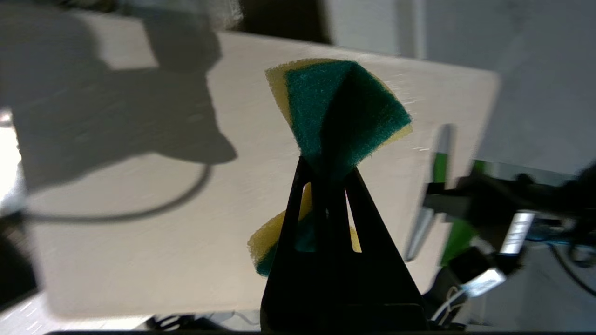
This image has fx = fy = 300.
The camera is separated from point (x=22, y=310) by 27.9 cm.
